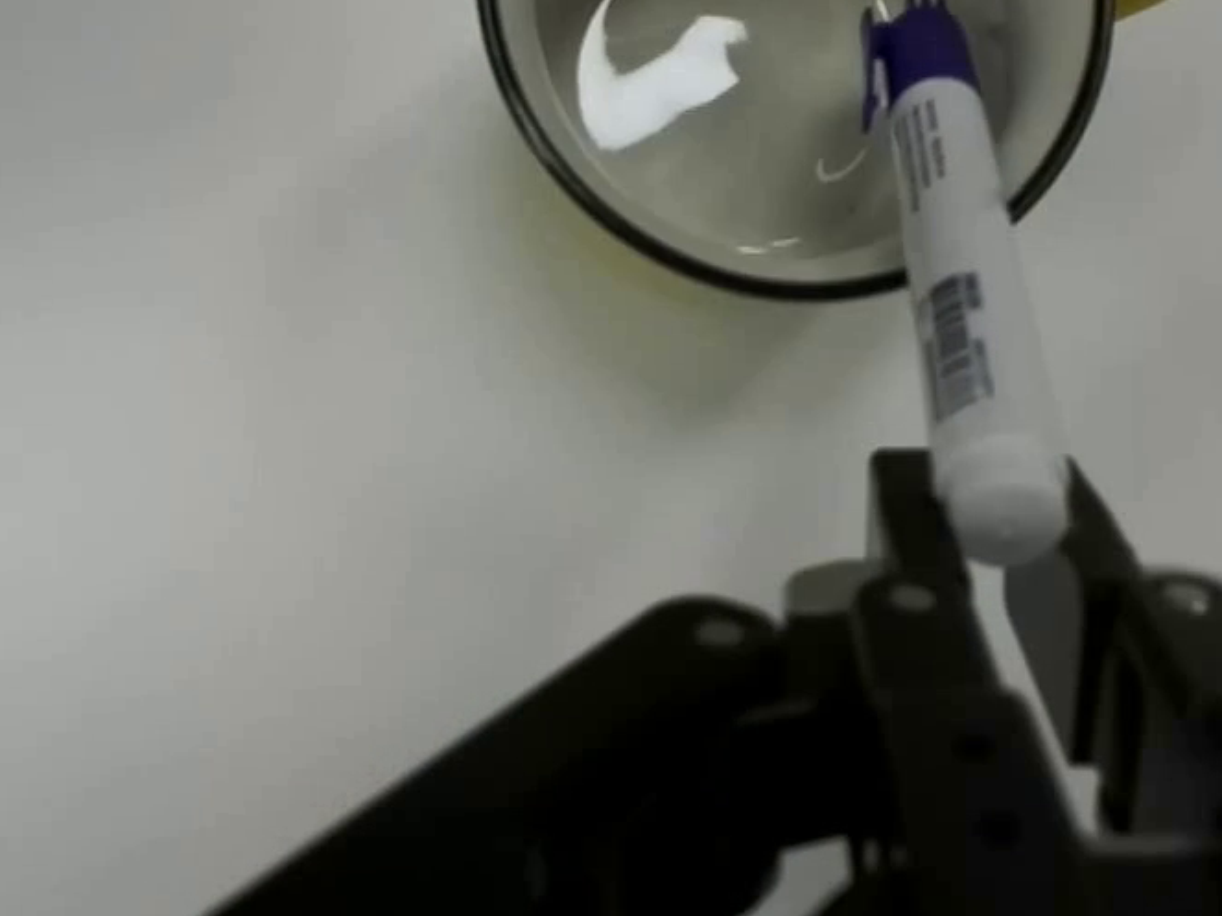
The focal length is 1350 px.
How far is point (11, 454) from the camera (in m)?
0.265
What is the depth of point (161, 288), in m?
0.269
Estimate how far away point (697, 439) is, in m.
0.286
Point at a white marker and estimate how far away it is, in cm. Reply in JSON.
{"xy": [996, 441], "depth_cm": 14.9}
